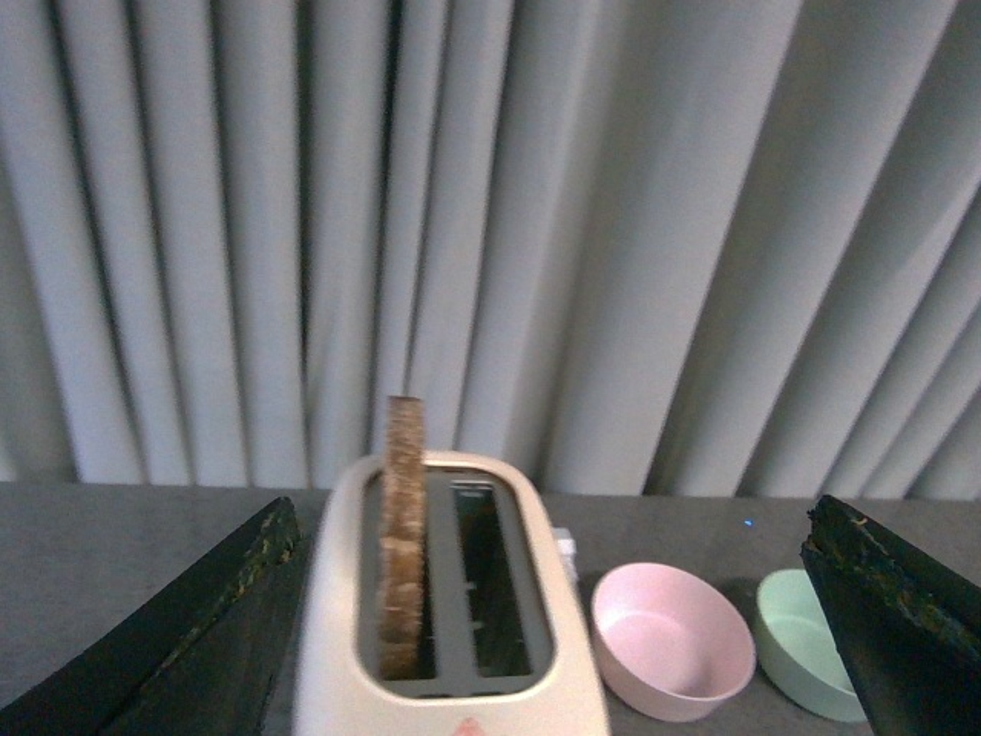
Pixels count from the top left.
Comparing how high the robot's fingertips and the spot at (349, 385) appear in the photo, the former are lower.
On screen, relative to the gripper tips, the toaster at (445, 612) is lower.
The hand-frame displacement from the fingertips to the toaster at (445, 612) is 0.030 m to the left, 0.171 m down and 0.117 m forward.
